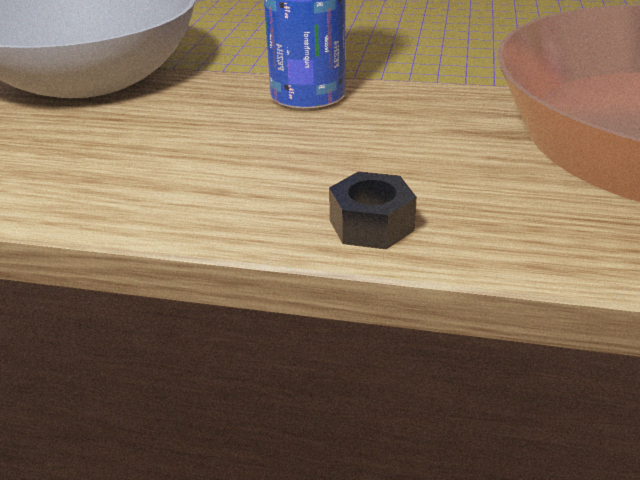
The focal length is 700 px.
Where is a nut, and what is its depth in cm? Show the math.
Location: (372, 219)
Edge pixels: (329, 206), (415, 214)
Size in the image = √((415 - 329)² + (214 - 206)²) = 86 px
True size ≈ 4.3 cm
Depth = focal length × true size / size in the image = 700 × 4.3 / 86 = 35.0 cm
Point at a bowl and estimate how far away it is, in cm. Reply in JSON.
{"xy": [88, 58], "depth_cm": 44.6}
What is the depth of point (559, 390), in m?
1.140
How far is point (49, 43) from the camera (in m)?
0.562
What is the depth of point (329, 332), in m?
1.266
